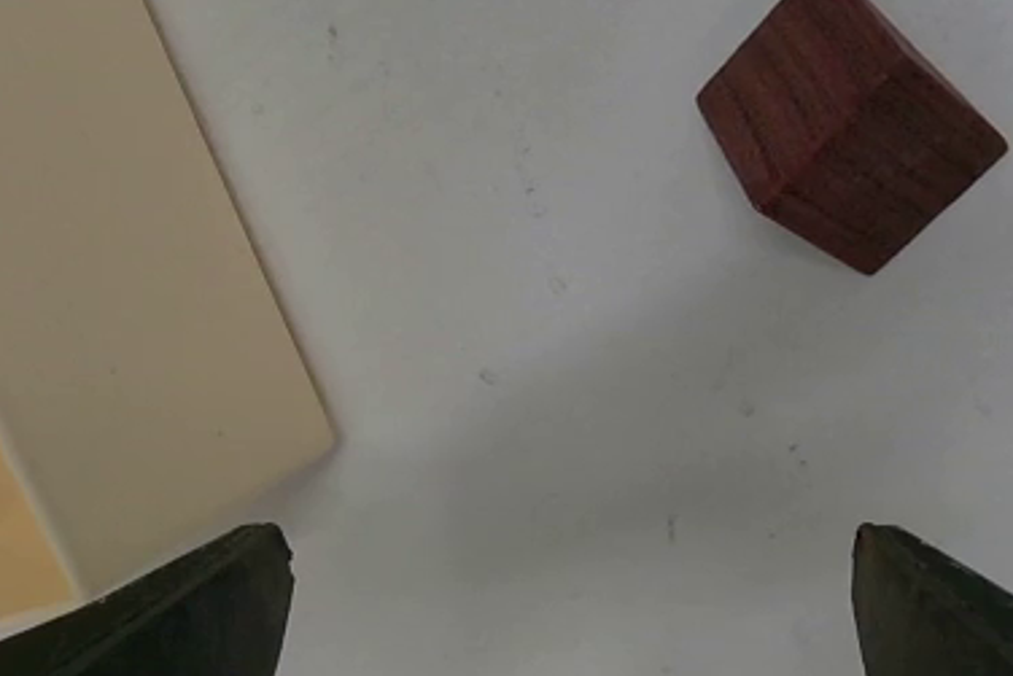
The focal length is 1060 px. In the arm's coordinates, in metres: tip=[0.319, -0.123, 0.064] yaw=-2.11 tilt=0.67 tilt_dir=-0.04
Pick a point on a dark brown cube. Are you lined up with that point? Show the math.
Dark brown cube: pixel (850, 141)
Going straight down, the gripper lands at: (670, 441)
Error right in the picture ~ 0.032 m
Error up in the picture ~ 0.054 m
Picture right, in the arm's axes = (cos(yaw), sin(yaw)) = (cos(-2.11), sin(-2.11)) = (-0.513, -0.858)
Picture up, in the arm's axes = (-sin(yaw), cos(yaw)) = (0.858, -0.513)
Move = error right * picture right + error up * picture up = 0.032 * (-0.513, -0.858) + 0.054 * (0.858, -0.513) = (0.030, -0.055) m
Target = tip + move = (0.319, -0.123) + (0.030, -0.055) = (0.349, -0.178) m
Distance to move = sqrt(0.030**2 + (-0.055)**2) = 0.063 m
Lined up (within 0.02 m)? 0.063 >= 0.02, so no
